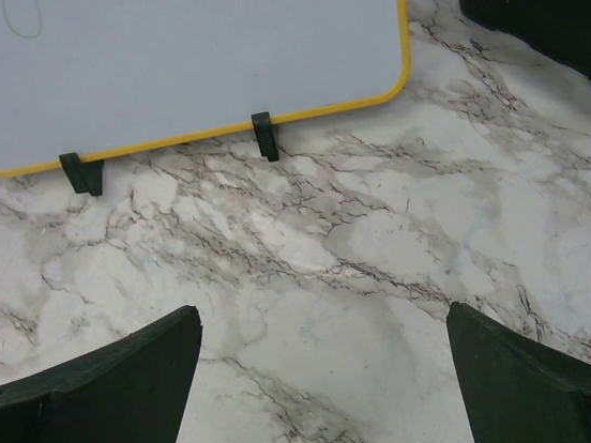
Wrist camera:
Q: If x were measured rightward from the left edge, which of the marble at (512, 192) and the image centre would have the higher x, the object or the centre?
A: the object
Q: Coming at the marble at (512, 192) from the side opposite the gripper: is that from the left or right in the image?
A: right
